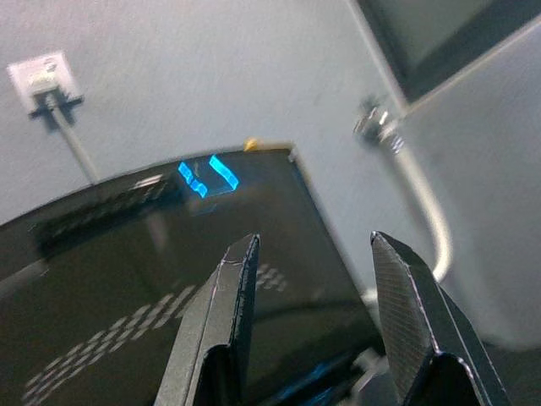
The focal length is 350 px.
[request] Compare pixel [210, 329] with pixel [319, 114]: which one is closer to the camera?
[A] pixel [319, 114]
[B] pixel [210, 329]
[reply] B
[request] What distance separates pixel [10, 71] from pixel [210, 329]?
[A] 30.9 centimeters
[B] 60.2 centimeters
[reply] B
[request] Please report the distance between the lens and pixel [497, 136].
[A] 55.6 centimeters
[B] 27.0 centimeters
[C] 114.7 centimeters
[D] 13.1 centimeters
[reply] A
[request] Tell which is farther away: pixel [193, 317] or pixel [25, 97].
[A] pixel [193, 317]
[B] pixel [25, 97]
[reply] B
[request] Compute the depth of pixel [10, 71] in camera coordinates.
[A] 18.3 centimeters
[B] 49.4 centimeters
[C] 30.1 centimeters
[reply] B
